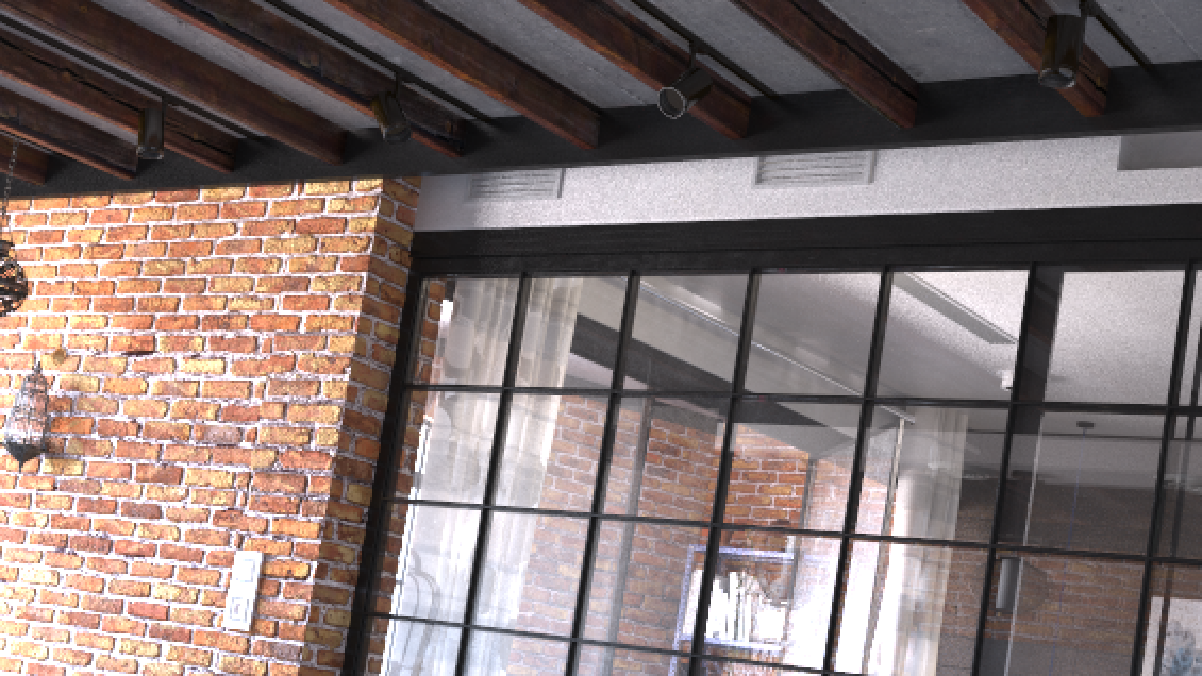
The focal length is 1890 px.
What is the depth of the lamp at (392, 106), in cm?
543.2
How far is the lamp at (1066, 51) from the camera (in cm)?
420.4
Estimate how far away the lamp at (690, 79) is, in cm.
481.5
